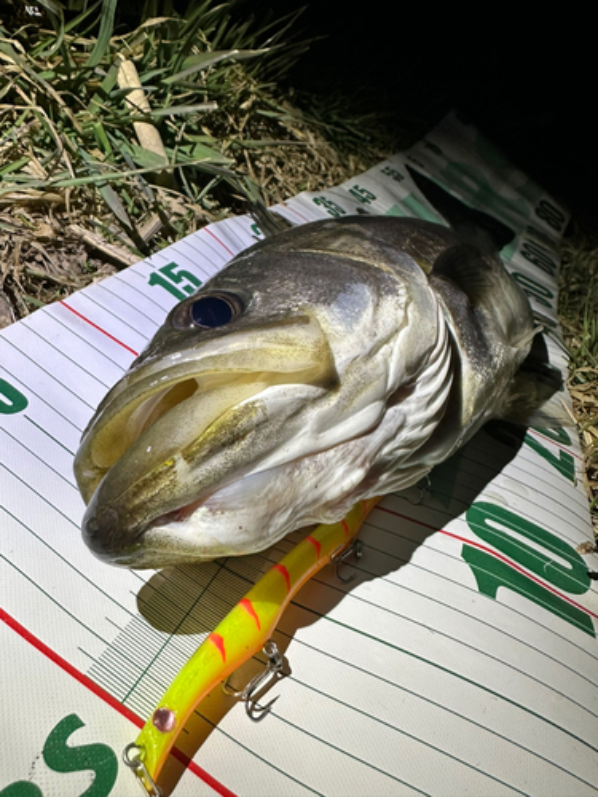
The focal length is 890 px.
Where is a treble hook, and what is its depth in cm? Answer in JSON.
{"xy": [257, 684], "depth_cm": 25.8}
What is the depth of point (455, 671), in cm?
28.3
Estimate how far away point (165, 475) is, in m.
0.22
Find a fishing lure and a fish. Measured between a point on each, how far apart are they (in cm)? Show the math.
Fishing lure: at (238, 644), depth ≈ 24.8 cm
Fish: at (305, 388), depth ≈ 23.0 cm
Gap across the image ≈ 7.3 cm
Depth gap = 24.8 − 23.0 = 1.8 cm
Distance = √(gap across the image² + depth gap²) = √(7.3² + 1.8²) = 7.5 cm
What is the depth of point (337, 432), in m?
0.24
